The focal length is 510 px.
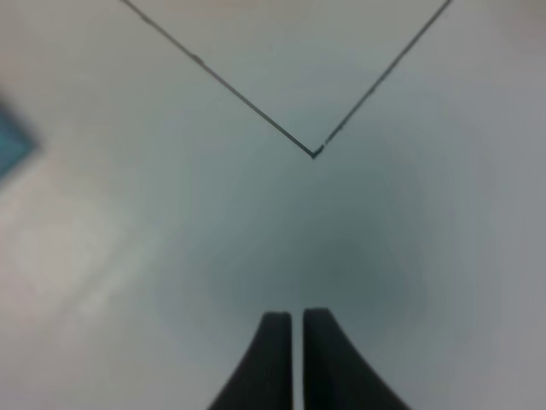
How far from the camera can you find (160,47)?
12.21 inches

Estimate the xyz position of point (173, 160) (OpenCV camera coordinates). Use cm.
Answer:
(-5.9, -2.9, 31.0)

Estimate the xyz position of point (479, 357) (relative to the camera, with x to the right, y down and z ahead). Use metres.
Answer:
(0.137, 0.098, 0.343)

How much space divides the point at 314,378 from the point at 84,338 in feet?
0.794

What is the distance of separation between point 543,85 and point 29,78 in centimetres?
32.5

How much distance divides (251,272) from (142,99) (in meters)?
0.123

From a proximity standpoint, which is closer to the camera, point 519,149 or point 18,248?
point 18,248

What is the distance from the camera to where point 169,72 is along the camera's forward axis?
310 millimetres

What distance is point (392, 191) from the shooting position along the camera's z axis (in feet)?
1.088

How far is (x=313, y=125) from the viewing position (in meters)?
0.321

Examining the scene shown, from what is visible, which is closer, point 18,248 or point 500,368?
point 18,248

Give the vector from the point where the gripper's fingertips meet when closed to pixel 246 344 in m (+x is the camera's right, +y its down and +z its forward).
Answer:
(-0.019, 0.052, 0.194)

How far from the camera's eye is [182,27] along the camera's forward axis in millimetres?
310

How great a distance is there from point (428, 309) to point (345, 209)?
8.6 cm

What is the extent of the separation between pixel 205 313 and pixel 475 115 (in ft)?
0.709

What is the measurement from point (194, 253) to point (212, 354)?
63 millimetres

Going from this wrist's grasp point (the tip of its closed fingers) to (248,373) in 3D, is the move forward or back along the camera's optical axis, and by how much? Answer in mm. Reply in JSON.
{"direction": "back", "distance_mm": 31}

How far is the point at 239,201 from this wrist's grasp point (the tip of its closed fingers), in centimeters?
20.0

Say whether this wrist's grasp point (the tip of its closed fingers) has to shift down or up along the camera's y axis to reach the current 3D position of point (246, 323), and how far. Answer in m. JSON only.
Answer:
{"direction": "down", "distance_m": 0.040}

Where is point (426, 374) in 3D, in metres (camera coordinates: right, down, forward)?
(0.101, 0.108, 0.337)

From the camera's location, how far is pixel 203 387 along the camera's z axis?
0.312 m

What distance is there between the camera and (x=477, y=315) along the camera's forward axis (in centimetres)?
34.2

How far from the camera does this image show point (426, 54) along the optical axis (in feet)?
1.096

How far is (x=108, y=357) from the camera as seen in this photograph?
0.993ft
